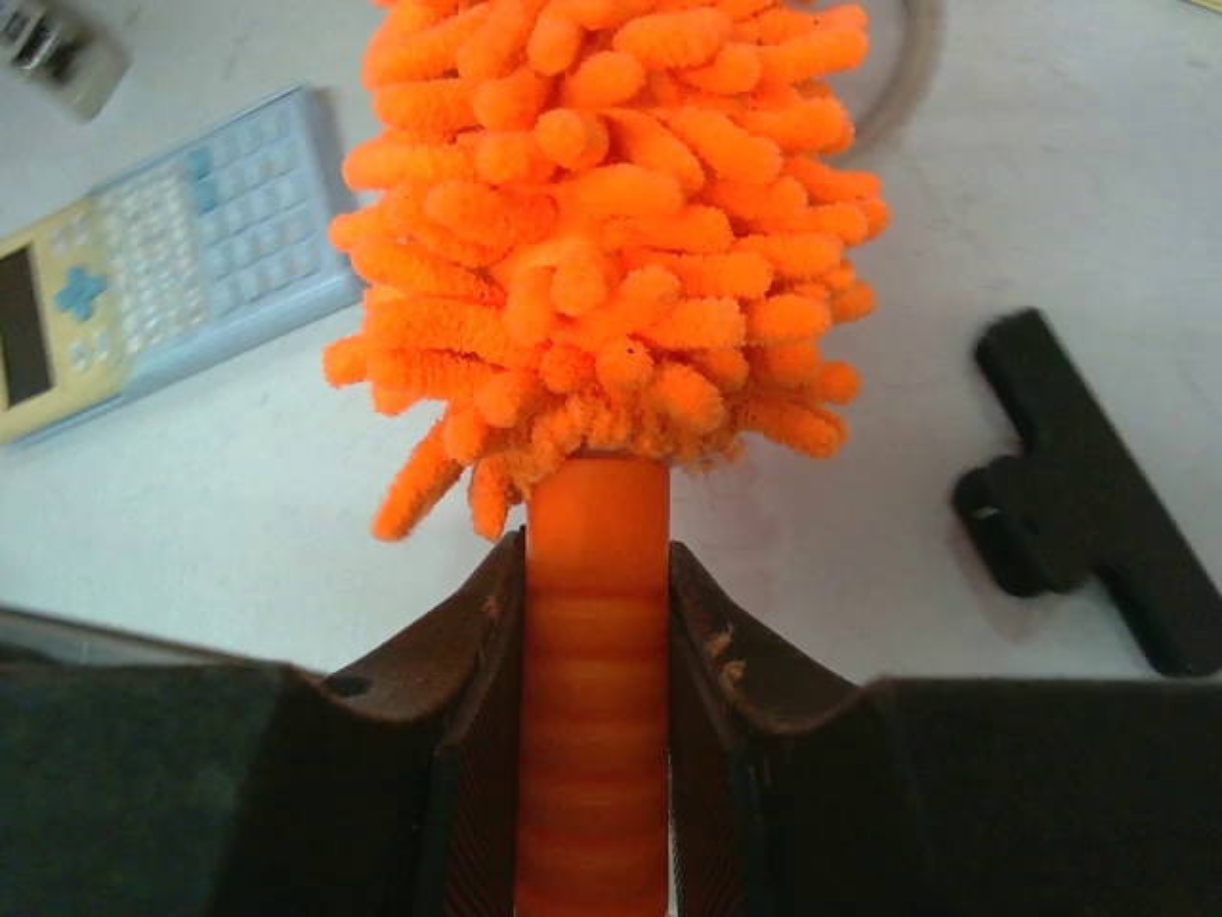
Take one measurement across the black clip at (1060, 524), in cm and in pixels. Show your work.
Physical size: about 4.3 cm
Edge pixels: (992, 569), (1140, 474)
Size in pixels = sqrt((1140 - 992)^2 + (569 - 474)^2) = 176 px
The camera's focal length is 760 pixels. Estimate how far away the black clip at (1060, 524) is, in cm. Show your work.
Depth = focal length * physical size / size in pixels = 760 * 4.3 / 176 = 18.6 cm
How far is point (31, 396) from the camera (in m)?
0.271
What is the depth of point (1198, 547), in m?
0.191
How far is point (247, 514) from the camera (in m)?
0.260
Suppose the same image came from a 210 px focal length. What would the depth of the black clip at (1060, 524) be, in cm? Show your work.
Depth = focal length * physical size / size in pixels = 210 * 4.3 / 176 = 5.1 cm
